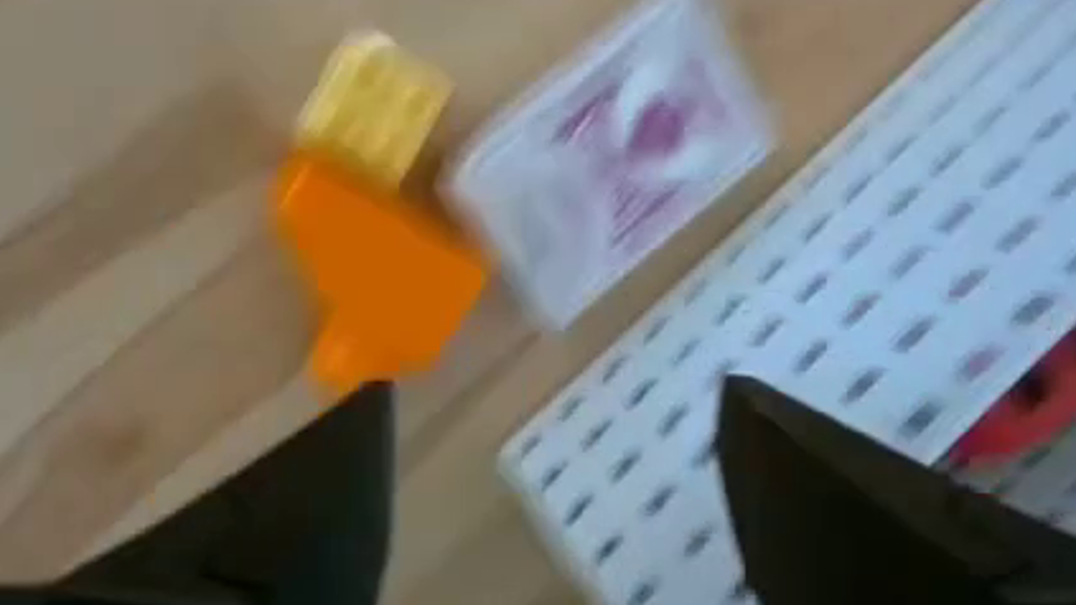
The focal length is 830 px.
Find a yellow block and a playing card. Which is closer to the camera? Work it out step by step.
Yellow block: at (375, 92), depth ≈ 22.6 cm
Playing card: at (606, 179), depth ≈ 25.9 cm
Compare the depths: 22.6 < 25.9
Closer to the camera: yellow block
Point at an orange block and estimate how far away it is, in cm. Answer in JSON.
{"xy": [375, 273], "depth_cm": 23.0}
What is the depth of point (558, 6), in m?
0.257
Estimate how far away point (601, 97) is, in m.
0.251
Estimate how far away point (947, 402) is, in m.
0.198
